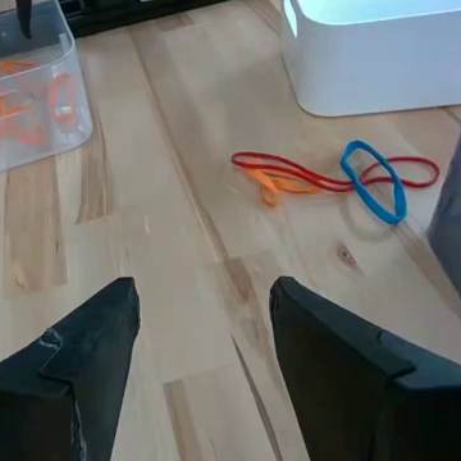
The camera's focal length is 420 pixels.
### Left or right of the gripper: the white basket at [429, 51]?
right

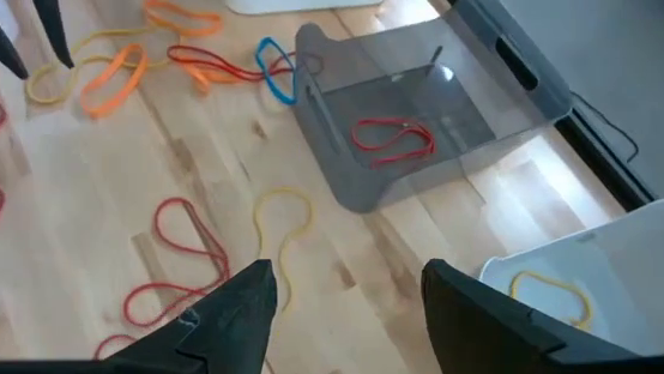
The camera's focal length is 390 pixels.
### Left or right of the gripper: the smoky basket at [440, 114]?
right

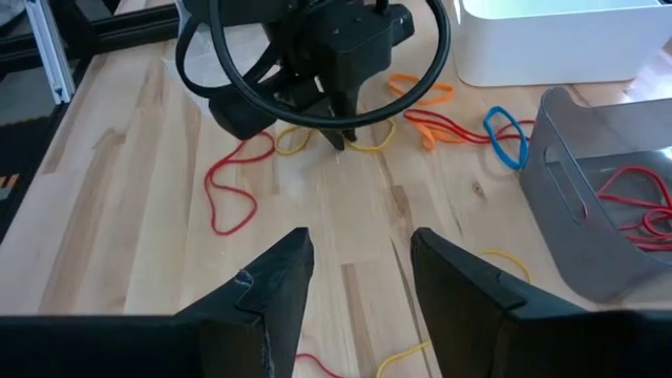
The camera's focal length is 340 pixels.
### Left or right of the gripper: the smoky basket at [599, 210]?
right

